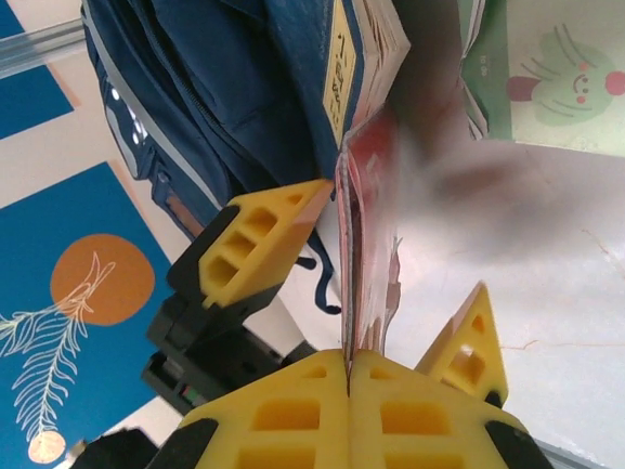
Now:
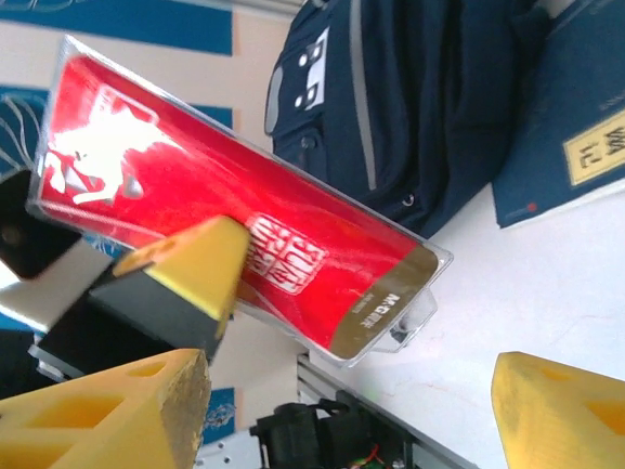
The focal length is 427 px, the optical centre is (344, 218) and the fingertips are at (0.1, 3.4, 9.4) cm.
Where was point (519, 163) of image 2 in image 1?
[310, 131]
